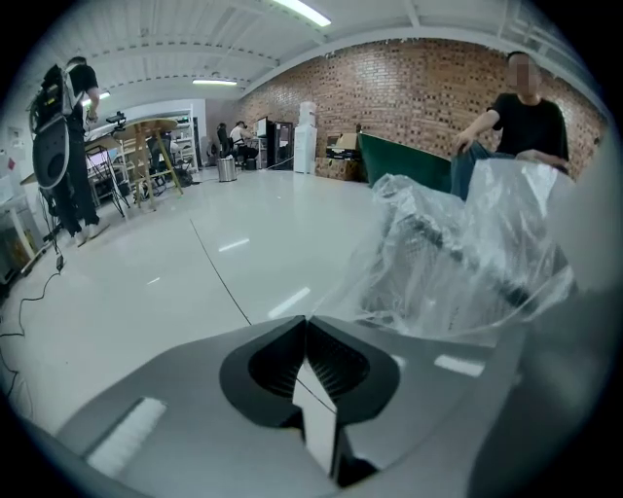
Input: From this vantage point, how far off is pixel (192, 228)?
Output: 24.4 inches
Input: Estimate the camera's range to pixel (236, 199).
Output: 39.7 inches
Input: distance camera pixel (332, 292)
Output: 14.1 inches
Input: If I'm looking through this camera, how far away is pixel (332, 256)?
Output: 19.3 inches
Input: Let me know how far beyond pixel (266, 266) pixel (324, 128) sits along the viewing direction.
Output: 71.4 inches
Input: Estimate the true distance between pixel (332, 292) and pixel (332, 256).
Output: 6.2 inches
Input: what is distance of pixel (211, 254) to the camera
Output: 18.1 inches
